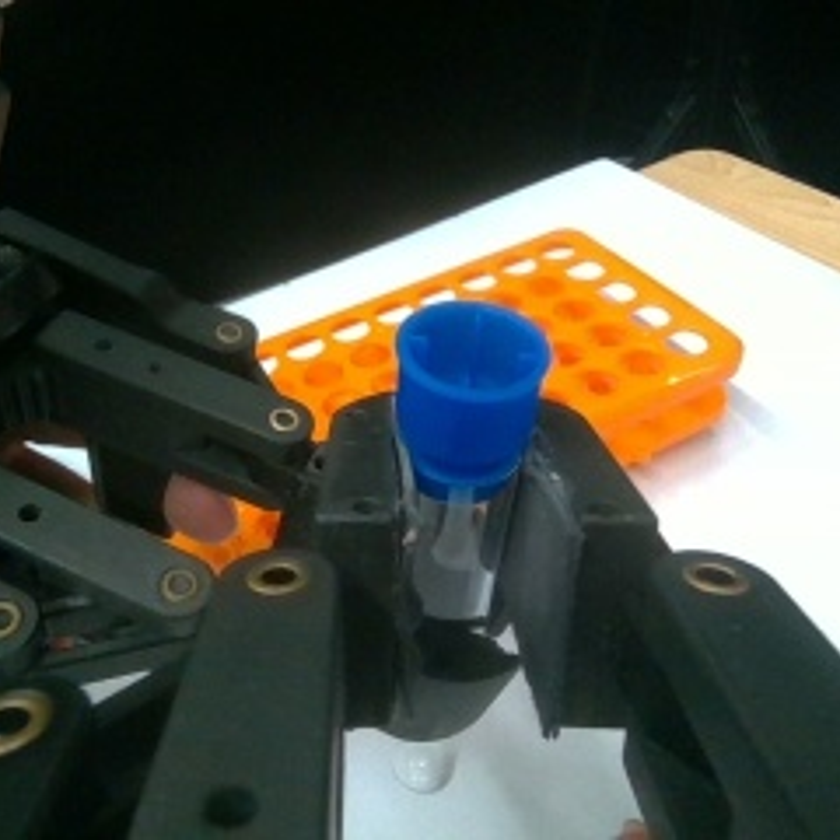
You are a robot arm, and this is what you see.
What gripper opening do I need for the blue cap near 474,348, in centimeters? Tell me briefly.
My estimate is 1.2 cm.
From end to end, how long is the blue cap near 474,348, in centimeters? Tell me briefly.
About 1.9 cm.
